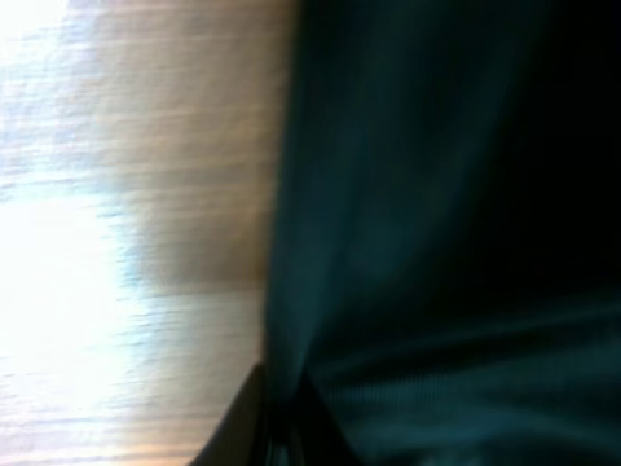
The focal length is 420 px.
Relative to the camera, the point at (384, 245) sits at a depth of 0.090 meters.
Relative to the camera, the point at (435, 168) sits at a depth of 0.084 meters.
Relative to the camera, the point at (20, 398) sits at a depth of 0.093 meters.
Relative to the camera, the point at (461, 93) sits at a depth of 0.079 meters.
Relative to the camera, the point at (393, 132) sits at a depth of 0.079 meters.
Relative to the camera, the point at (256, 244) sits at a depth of 0.082 meters.
